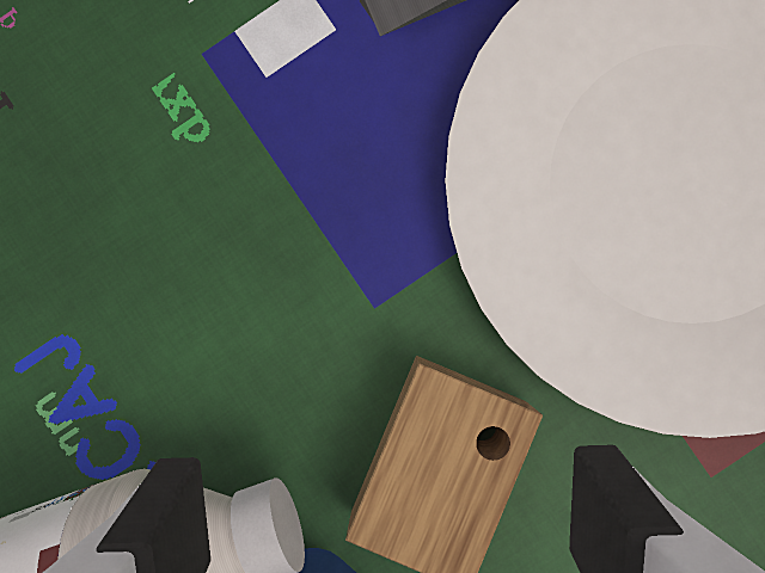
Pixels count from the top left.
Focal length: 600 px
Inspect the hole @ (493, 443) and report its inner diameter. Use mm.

11

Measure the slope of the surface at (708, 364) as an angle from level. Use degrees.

14

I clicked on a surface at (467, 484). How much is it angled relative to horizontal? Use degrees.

0

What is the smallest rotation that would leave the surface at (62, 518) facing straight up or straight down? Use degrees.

62

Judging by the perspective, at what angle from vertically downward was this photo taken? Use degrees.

2

